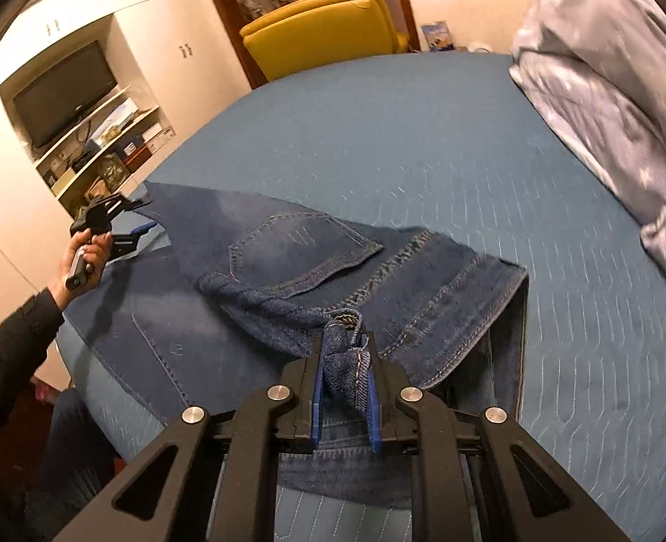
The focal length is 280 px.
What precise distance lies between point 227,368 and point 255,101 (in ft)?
4.093

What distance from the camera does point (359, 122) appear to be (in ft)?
1.817

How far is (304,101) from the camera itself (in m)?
0.813

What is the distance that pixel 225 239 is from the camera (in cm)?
32.2

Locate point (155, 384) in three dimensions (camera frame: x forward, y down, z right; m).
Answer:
(0.265, 0.137, -0.216)

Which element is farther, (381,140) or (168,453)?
(381,140)

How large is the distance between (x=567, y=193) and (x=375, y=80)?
2.502 ft

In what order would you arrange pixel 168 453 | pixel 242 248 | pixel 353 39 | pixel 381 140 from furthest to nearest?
pixel 353 39, pixel 381 140, pixel 242 248, pixel 168 453

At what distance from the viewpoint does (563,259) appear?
0.220 m

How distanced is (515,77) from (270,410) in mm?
940

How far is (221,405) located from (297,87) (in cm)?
121.6

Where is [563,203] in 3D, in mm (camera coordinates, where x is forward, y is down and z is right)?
(261, -90, 301)

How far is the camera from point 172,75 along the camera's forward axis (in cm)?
149.6

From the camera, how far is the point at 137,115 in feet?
4.808

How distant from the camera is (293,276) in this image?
26.4 centimetres

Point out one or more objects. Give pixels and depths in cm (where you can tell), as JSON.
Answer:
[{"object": "dark television", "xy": [65, 92]}, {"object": "blue quilted bedspread", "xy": [430, 155], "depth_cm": 39.6}, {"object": "yellow armchair", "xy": [322, 29]}, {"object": "crumpled grey-lilac duvet", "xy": [609, 110]}]

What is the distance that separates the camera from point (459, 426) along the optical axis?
6.6 centimetres

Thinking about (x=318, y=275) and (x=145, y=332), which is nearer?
(x=318, y=275)
